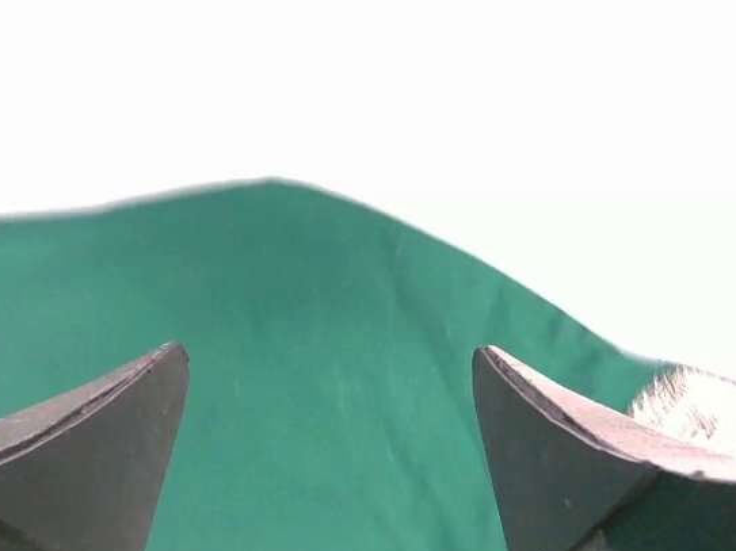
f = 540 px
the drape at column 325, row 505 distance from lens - 0.321 meters
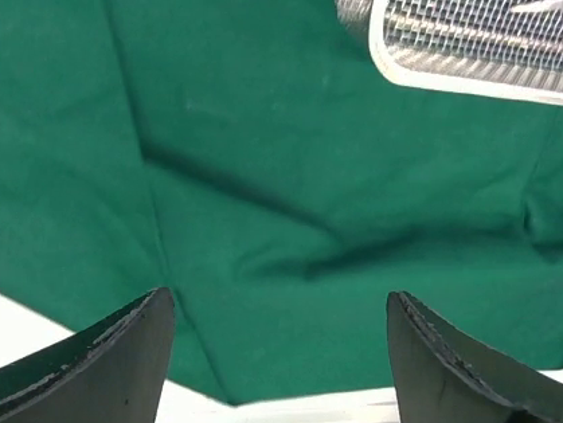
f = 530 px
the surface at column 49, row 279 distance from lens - 0.324 meters
